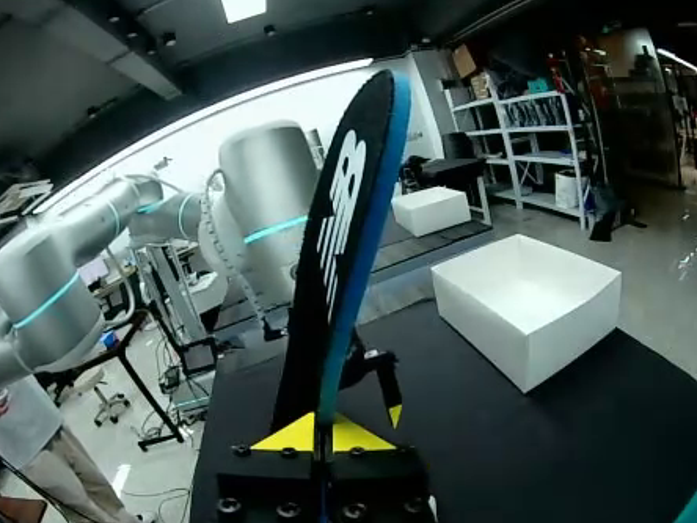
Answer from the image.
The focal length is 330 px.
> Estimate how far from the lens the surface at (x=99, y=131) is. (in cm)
Close to 371.1 cm.
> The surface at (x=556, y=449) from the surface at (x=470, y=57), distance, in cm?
I get 478.1 cm.
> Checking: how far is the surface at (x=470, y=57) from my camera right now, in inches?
The camera is 146.5 in from the surface at (x=470, y=57).
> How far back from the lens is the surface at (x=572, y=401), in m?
The camera is 0.455 m from the surface at (x=572, y=401).
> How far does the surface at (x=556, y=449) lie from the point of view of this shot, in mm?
Somewhere near 384 mm.
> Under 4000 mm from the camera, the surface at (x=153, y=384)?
Yes
